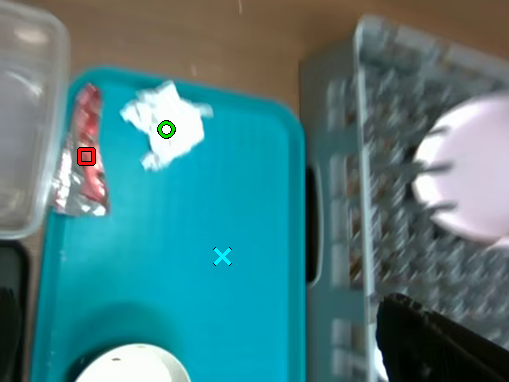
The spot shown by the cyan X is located 357 mm from the end effector's fingertips.
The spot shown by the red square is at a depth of 381 mm.
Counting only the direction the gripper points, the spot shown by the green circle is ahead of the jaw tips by 328 mm.
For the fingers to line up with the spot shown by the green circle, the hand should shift 38 mm to the left.
